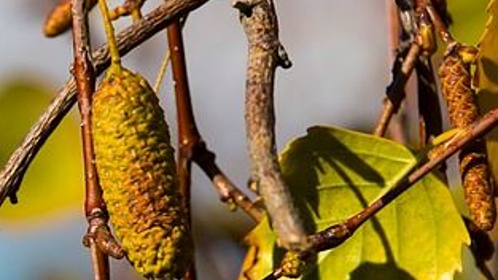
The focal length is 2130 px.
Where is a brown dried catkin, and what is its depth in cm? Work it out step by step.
Pixel: (476, 148)
Edges: (451, 45), (487, 231)
Size in the image = √((487 - 451)² + (231 - 45)²) = 189 px
Physical size ≈ 2.5 cm
Distance from the camera = focal length · physical size / size in the image = 2130 · 2.5 / 189 = 28.2 cm
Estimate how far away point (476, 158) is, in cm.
28.1
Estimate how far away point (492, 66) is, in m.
0.29
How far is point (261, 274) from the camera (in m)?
0.29
